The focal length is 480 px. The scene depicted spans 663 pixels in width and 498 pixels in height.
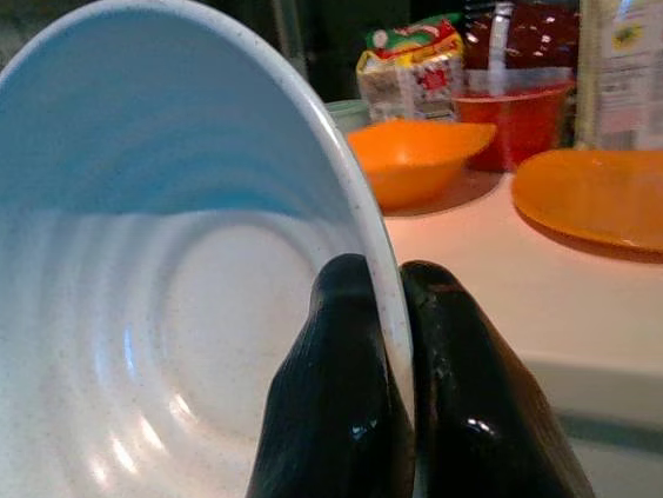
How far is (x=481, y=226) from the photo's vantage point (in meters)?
0.39

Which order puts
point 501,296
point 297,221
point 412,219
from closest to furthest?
1. point 297,221
2. point 501,296
3. point 412,219

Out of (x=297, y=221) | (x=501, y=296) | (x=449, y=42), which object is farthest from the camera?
(x=449, y=42)

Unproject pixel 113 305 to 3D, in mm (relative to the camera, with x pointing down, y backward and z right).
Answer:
(18, -157, -70)

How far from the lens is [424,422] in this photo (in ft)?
0.21

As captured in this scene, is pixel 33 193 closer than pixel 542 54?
Yes

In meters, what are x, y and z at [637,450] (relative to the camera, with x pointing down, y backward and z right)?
(0.106, -0.249, 0.162)

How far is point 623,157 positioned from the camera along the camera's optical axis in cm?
44.9

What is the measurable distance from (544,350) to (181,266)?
18.6cm

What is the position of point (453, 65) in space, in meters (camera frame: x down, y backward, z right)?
(-0.228, -0.586, 0.151)

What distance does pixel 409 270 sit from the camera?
0.270ft

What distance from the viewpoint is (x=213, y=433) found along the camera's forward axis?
14.4cm

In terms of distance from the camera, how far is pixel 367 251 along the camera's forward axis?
0.07 meters

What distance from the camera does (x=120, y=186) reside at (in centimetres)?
14.8

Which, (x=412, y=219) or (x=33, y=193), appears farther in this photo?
(x=412, y=219)

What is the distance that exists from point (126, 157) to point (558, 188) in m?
0.38

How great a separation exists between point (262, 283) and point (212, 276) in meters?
0.02

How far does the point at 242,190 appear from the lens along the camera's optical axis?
135mm

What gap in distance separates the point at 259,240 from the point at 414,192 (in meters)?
0.32

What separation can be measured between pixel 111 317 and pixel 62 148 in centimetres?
5.4

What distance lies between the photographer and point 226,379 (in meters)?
0.14

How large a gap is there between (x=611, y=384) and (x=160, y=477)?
20.3 centimetres

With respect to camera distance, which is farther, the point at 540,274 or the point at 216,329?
the point at 540,274
